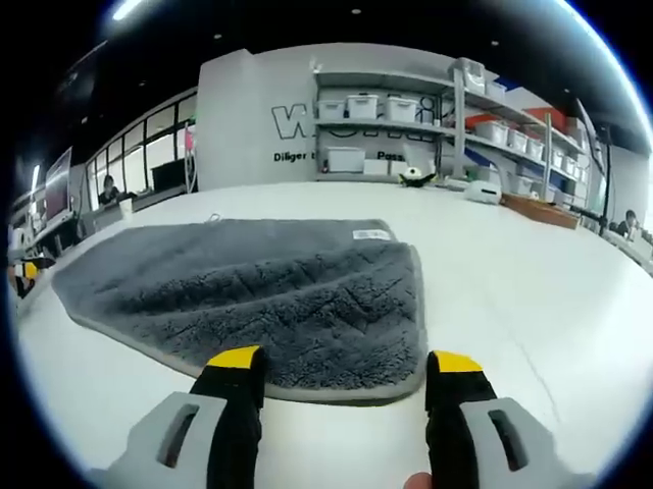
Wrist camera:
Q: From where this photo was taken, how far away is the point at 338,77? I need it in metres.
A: 1.668 m.
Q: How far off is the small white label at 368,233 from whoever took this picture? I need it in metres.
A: 0.304 m.
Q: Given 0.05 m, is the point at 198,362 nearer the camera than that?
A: No.
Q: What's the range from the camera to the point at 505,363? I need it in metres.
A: 0.100 m.
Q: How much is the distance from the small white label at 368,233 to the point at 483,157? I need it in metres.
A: 3.068 m.
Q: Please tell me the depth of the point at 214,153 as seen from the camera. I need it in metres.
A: 2.303 m.
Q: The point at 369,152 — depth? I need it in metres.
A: 2.393 m.
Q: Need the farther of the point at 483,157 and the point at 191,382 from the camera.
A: The point at 483,157.
